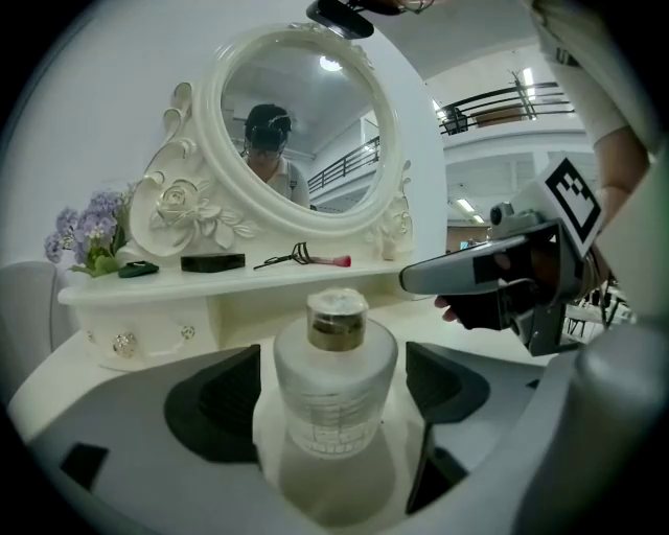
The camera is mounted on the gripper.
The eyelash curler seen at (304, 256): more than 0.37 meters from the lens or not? Nope.
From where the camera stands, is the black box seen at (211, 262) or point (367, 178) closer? The black box seen at (211, 262) is closest.
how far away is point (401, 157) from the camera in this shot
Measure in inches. About 16.1 inches.
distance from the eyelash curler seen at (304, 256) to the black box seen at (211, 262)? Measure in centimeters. 13.4 centimeters or so.
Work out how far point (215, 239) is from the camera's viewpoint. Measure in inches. Roughly 8.2 inches.
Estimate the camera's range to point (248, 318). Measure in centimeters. Maybe 23.6 centimeters.
